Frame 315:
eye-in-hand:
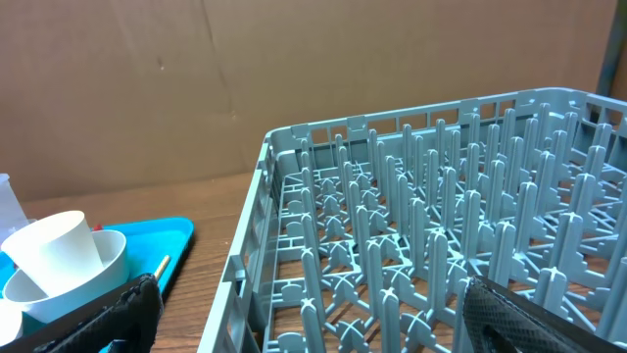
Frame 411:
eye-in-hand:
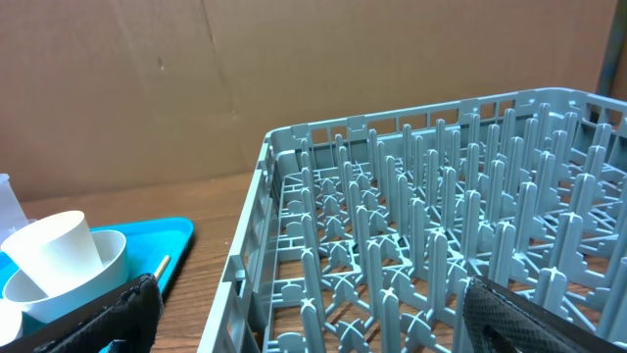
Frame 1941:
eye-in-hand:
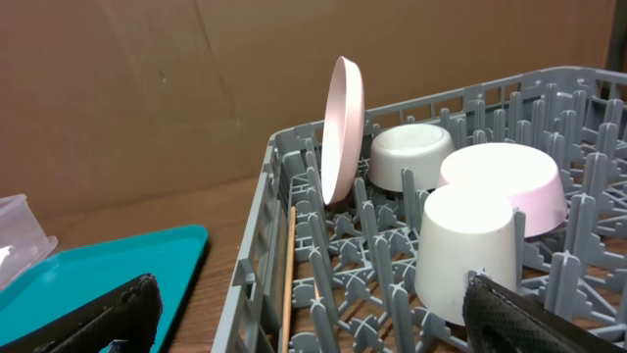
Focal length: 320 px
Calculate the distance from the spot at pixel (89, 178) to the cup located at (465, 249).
73.8 cm.
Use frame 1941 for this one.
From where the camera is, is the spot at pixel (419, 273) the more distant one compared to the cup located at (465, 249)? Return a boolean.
True
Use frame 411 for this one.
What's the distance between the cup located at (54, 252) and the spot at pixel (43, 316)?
6.4 cm.
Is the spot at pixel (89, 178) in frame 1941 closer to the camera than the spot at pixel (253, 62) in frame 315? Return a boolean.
False
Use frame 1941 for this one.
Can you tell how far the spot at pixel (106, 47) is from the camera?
54.5 cm.
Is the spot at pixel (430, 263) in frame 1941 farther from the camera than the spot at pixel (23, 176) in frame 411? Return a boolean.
False
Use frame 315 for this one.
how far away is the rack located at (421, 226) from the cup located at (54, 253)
38.1 cm.
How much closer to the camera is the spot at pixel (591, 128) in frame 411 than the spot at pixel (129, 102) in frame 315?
12.5 cm.
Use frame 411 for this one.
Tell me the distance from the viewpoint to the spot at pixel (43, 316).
32.2 cm.
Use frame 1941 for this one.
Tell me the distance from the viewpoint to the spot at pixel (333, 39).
54.2 cm.
